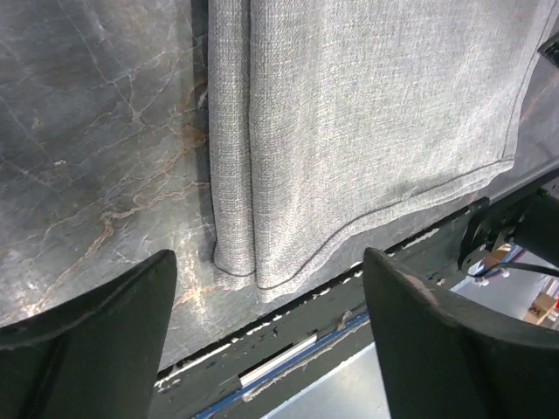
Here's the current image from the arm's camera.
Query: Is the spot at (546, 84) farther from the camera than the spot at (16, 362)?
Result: Yes
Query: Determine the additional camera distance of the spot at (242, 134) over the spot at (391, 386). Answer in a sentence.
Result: It's 0.040 metres farther away.
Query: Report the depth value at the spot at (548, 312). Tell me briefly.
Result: Depth: 0.781 metres.
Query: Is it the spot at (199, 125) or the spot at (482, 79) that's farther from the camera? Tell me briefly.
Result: The spot at (482, 79).
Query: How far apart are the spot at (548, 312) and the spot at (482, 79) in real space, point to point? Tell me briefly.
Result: Around 0.742 metres, point to point.
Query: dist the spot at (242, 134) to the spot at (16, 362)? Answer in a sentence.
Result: It comes to 0.114 metres.
